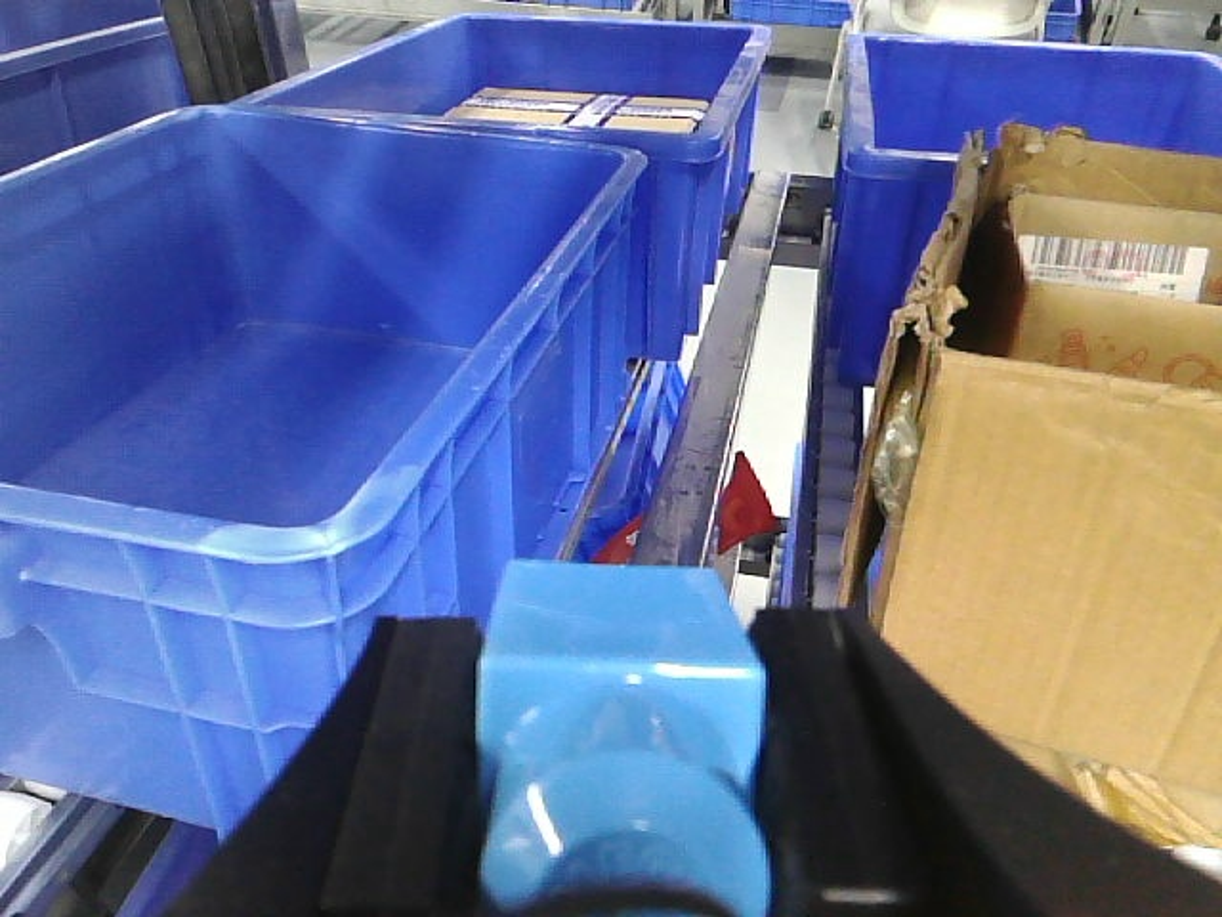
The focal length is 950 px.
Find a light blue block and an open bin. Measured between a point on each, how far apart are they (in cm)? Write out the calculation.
Light blue block: pixel (611, 696), depth ≈ 9.4 cm
Open bin: pixel (287, 287), depth ≈ 69.1 cm
Gap across the image ≈ 26.4 cm
Depth gap = 69.1 - 9.4 = 59.7 cm
Straight-line distance = sqrt(gap across the image^2 + depth gap^2) = sqrt(26.4^2 + 59.7^2) = 65.3 cm
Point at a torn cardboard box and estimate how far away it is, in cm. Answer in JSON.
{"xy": [1032, 535], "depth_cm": 30.9}
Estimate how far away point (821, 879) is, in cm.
7.6
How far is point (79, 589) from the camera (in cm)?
27.3
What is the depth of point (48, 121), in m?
0.802
